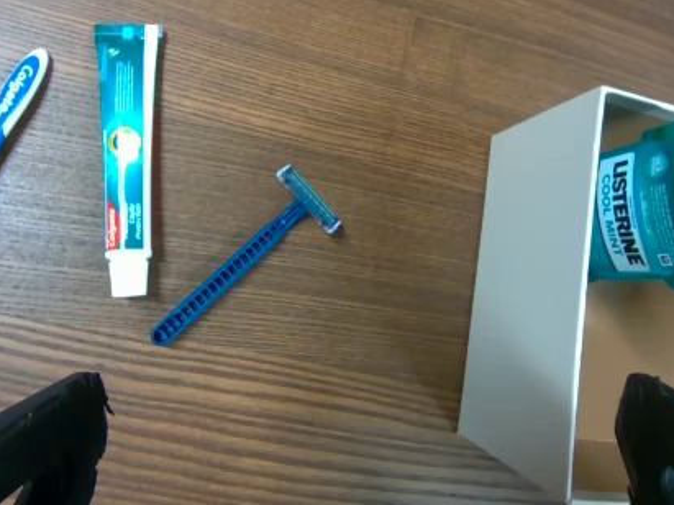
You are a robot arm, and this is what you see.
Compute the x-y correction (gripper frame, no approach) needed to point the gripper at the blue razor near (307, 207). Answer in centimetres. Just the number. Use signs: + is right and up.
[-3.1, -5.4]
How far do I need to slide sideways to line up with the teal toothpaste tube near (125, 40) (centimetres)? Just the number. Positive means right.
-12.6
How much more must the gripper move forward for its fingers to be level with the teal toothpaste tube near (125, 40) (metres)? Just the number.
0.218
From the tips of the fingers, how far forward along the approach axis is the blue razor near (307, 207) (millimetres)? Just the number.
191
